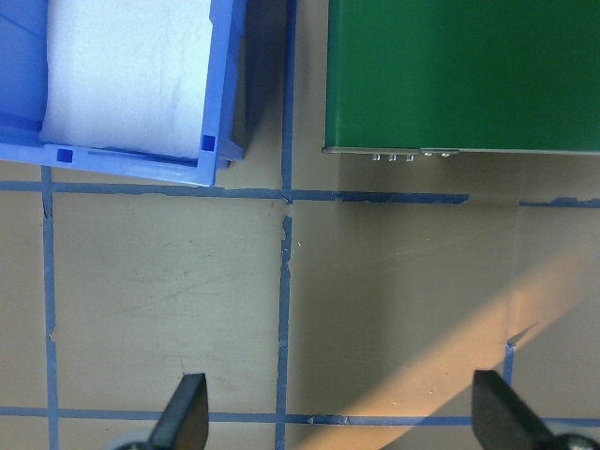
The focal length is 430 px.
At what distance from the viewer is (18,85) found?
0.37 meters

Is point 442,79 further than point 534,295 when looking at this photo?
No

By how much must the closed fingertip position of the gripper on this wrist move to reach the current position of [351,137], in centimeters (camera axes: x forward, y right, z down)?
(20.0, 2.8, -13.2)

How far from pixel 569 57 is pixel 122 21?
389 millimetres

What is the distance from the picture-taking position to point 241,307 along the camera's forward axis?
45.3cm

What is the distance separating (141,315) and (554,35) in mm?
462

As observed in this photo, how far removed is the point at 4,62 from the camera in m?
0.35

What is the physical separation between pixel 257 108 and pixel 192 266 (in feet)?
0.57

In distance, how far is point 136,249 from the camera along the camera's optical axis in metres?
0.45

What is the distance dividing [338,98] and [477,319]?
274 mm

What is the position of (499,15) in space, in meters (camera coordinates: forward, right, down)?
(0.355, 0.161, -0.173)

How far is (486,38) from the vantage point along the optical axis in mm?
356

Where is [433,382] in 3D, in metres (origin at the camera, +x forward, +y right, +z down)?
(0.465, 0.140, 0.167)

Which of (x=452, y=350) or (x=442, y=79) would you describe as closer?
(x=442, y=79)

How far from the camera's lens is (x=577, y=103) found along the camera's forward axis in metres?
0.36

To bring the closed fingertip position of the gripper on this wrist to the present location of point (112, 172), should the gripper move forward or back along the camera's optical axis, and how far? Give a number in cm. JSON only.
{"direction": "forward", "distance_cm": 13.6}

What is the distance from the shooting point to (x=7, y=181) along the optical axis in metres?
0.43

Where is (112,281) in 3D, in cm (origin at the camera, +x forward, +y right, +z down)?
(44.8, -19.6, 5.7)

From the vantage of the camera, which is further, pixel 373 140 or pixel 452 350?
pixel 452 350

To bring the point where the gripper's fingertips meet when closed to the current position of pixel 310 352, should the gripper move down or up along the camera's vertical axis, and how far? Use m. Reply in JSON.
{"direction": "down", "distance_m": 0.075}

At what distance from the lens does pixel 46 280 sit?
447 millimetres

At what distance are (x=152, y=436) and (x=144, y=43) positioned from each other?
14.66 inches

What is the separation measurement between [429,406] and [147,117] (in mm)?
411

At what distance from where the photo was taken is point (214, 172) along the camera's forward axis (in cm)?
29.9

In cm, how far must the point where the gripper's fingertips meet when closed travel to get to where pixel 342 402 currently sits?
33.4
